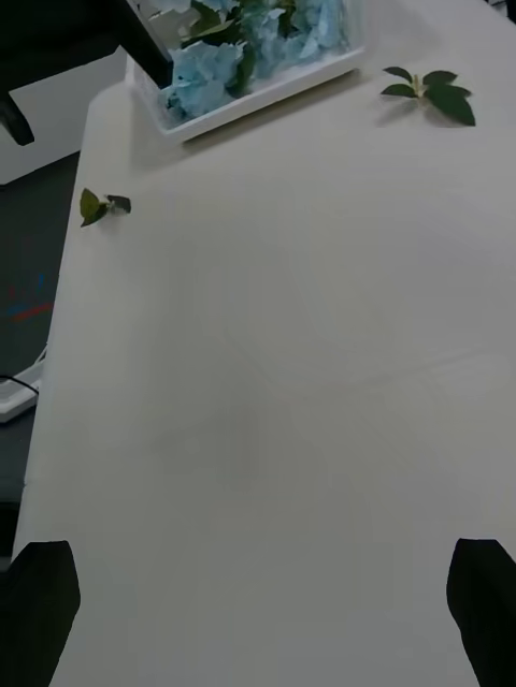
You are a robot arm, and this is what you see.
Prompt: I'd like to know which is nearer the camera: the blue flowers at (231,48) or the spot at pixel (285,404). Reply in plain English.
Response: Of the blue flowers at (231,48) and the spot at pixel (285,404), the one in front from the camera's view is the spot at pixel (285,404).

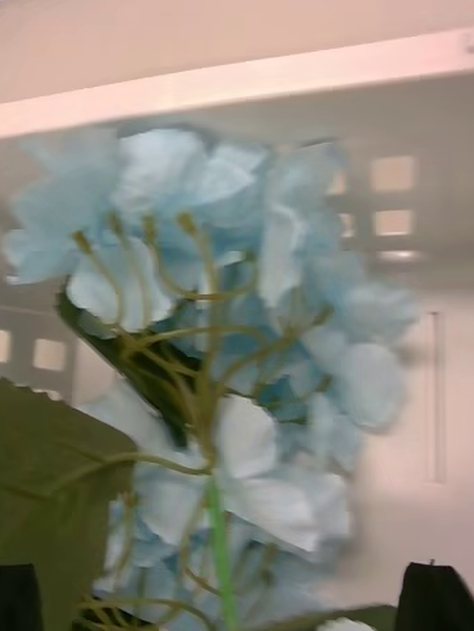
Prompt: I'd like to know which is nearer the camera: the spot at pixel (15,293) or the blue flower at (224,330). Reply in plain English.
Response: Of the spot at pixel (15,293) and the blue flower at (224,330), the one in front from the camera's view is the blue flower at (224,330).

